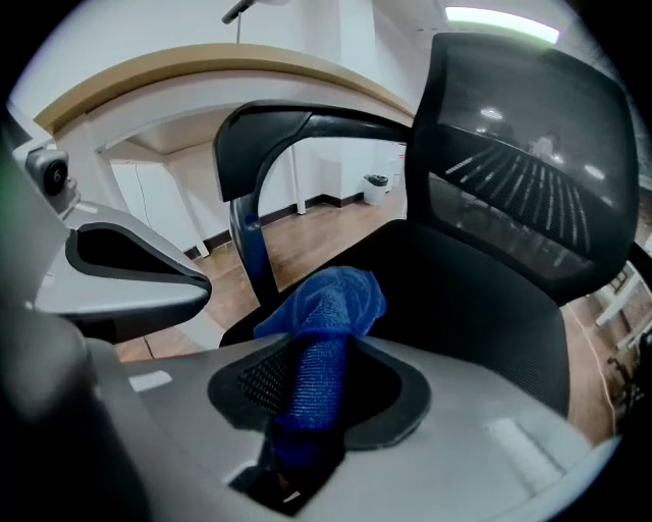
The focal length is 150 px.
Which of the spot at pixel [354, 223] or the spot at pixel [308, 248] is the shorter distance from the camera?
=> the spot at pixel [308, 248]
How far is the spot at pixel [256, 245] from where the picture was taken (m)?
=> ~0.15 m
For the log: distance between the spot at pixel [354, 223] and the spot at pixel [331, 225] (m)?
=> ~0.20 m
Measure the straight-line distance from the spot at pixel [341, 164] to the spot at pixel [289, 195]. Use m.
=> ~0.55 m
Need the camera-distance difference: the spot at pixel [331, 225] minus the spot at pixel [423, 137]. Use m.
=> ~1.05 m
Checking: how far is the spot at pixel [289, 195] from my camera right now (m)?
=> ~1.33 m
